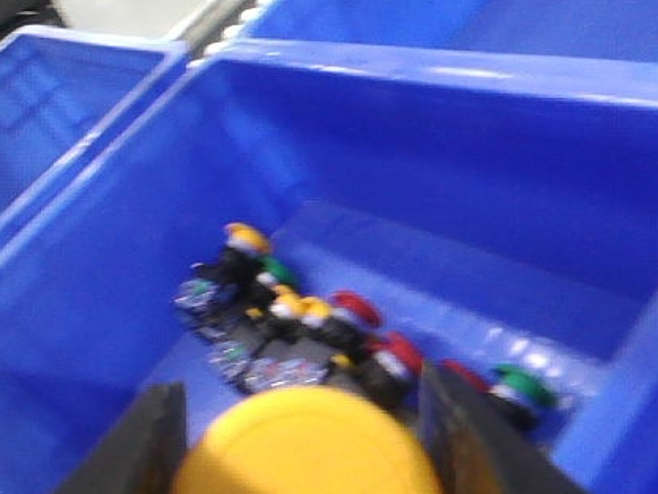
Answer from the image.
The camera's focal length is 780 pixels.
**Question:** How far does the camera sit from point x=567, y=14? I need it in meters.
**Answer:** 0.69

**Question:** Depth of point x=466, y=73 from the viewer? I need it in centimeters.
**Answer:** 42

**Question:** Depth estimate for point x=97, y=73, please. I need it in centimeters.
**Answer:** 83

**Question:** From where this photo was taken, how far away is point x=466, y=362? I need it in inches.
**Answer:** 19

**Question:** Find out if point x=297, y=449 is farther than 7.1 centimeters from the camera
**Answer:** yes

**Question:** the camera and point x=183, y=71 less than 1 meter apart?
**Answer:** yes

